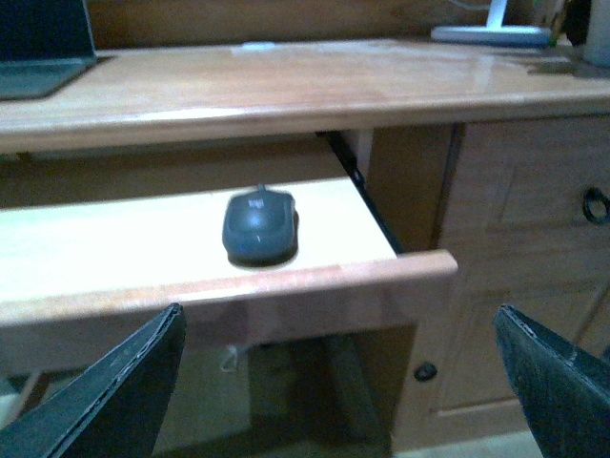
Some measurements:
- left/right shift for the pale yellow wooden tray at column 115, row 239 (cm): left by 16.9
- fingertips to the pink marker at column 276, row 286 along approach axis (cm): not found
